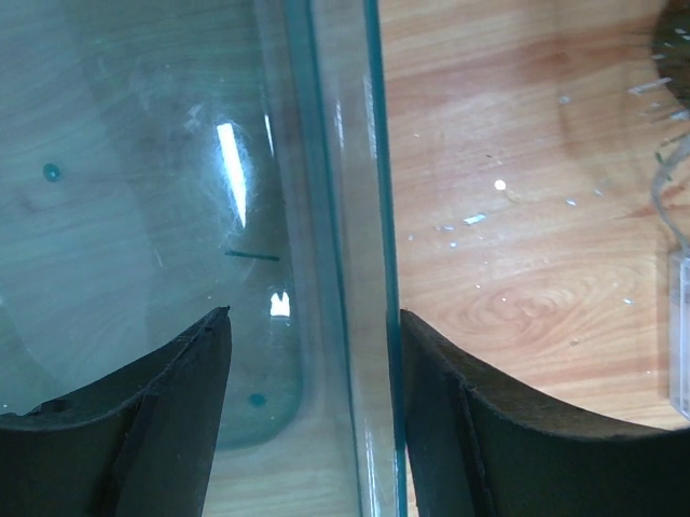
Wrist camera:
**Is it the case that the tray at (x=330, y=162) lies farther from the camera than the surface at (x=564, y=360)? Format: JSON**
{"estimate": false}

**Give the depth of the surface at (x=115, y=414) relative to the camera. Use mm. Format: JSON**
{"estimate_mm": 66}

**Less than 95 mm from the camera: is that where the surface at (x=608, y=404) is? Format: JSON**
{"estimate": false}

**For this image, is the camera closer to the surface at (x=190, y=408) or not, when compared with the surface at (x=124, y=187)? Format: JSON**
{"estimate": true}

**Where along the depth axis is the surface at (x=47, y=409), counting from the camera, in mm? Format: JSON**
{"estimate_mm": 69}

